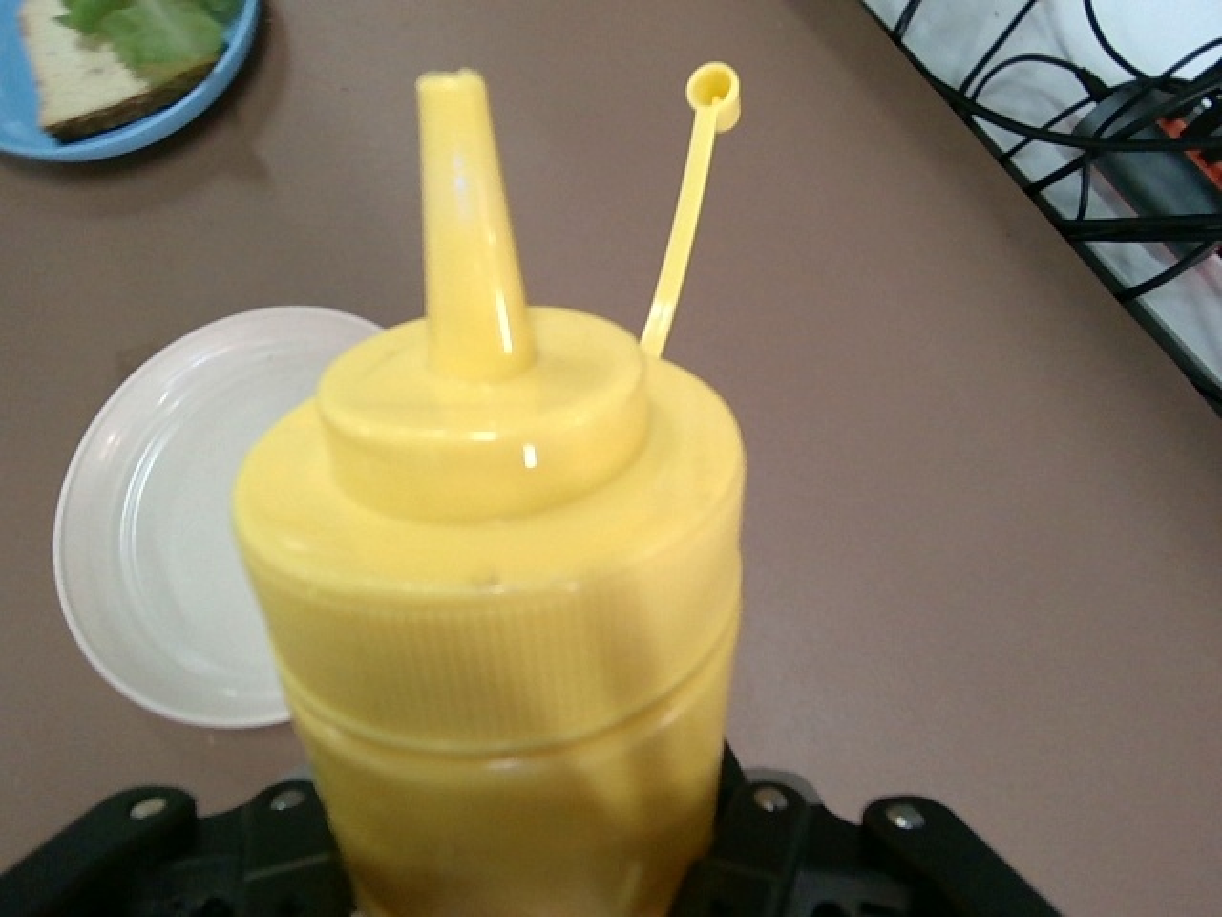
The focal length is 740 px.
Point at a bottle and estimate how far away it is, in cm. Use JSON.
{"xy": [501, 610], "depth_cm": 6.5}
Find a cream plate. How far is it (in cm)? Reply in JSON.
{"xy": [161, 524], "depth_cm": 36.2}
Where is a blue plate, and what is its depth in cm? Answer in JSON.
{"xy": [207, 96], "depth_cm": 41.7}
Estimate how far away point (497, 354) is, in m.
0.075
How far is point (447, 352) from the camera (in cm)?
7.6
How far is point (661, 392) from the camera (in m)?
0.087
